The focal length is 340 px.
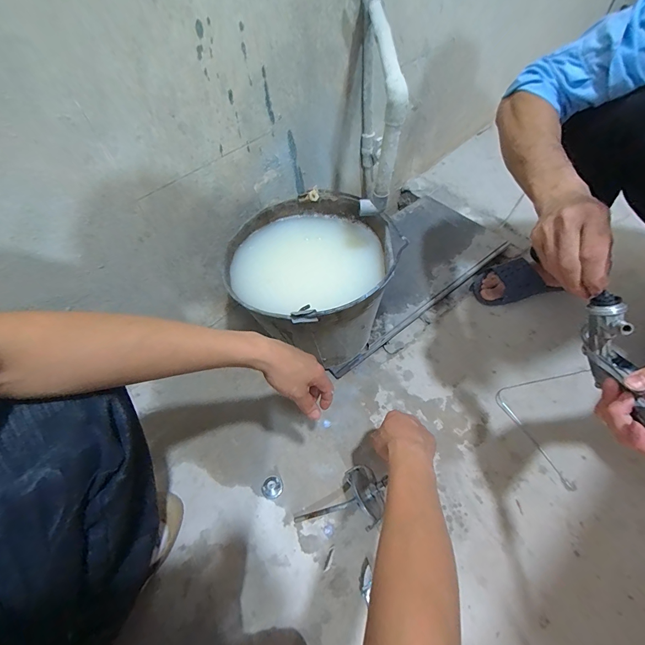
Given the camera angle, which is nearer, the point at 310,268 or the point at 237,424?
the point at 310,268

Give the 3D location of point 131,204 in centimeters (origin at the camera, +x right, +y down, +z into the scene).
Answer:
(-31.8, -19.6, 56.2)

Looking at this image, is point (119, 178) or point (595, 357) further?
point (119, 178)

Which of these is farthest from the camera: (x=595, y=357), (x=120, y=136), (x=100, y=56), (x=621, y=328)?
(x=120, y=136)

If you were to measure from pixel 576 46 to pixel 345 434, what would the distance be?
0.721 meters

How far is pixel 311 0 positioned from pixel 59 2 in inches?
15.58

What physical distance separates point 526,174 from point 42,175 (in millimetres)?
668

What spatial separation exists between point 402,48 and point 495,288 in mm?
619

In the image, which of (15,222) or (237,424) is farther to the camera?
(237,424)

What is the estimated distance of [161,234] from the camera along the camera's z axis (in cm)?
63.1

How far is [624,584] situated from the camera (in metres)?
0.522

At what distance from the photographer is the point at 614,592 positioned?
0.517 metres

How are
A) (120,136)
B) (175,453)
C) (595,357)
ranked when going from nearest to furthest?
1. (595,357)
2. (120,136)
3. (175,453)

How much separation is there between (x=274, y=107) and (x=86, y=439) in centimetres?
62.8

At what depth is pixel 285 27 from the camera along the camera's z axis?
574 millimetres

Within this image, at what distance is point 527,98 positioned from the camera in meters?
0.498

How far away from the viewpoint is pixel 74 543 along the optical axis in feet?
1.099

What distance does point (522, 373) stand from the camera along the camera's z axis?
0.737 metres

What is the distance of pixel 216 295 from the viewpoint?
815mm

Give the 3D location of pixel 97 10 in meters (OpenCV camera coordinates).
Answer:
(-0.278, -0.387, 0.414)

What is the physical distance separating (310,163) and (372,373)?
0.509 metres

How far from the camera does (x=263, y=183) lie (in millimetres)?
725

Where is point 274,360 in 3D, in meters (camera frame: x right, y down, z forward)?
(-0.060, 0.047, 0.424)
